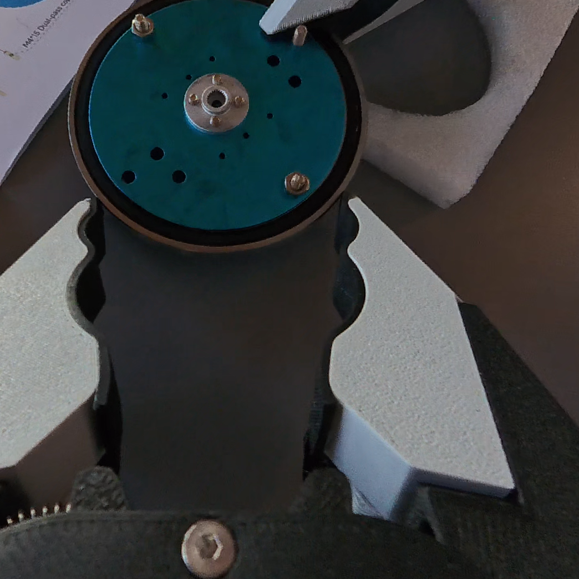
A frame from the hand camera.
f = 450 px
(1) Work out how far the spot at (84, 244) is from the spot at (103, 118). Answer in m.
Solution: In the real scene, the spot at (84, 244) and the spot at (103, 118) are separated by 0.050 meters, point to point.
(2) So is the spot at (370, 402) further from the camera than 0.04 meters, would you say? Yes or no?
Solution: yes
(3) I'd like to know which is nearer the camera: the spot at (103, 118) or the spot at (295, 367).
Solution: In the comparison between the spot at (103, 118) and the spot at (295, 367), the closer to the camera is the spot at (103, 118).
